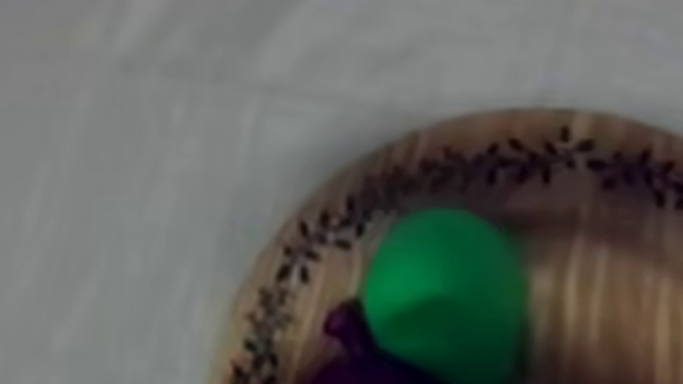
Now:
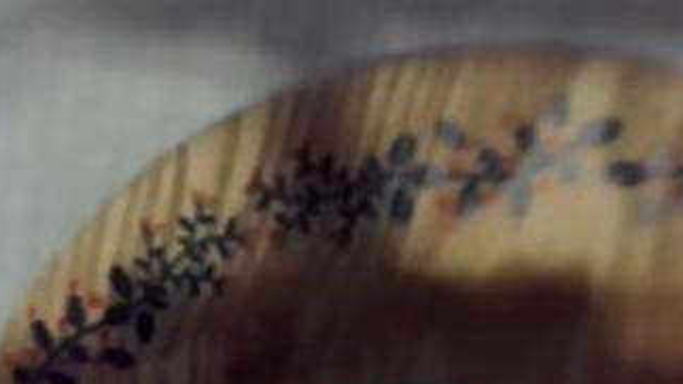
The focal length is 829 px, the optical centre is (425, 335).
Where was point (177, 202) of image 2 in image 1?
[383, 169]
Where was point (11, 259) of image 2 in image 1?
[286, 199]
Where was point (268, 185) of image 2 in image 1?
[430, 163]
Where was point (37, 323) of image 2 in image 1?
[300, 225]
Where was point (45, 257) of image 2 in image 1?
[306, 199]
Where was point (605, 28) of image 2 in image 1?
[593, 101]
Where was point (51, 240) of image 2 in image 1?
[311, 190]
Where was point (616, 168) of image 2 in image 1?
[591, 162]
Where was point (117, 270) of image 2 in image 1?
[348, 200]
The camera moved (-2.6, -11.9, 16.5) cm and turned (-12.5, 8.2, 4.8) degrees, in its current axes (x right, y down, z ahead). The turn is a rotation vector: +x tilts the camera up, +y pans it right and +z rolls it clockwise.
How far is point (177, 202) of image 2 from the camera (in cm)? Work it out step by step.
Match in image 1: (383, 169)
Lens distortion: too large to triangulate
Depth ~ 17.1 cm
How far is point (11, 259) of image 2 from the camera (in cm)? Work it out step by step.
Match in image 1: (286, 199)
Lens distortion: too large to triangulate
Depth ~ 18.6 cm
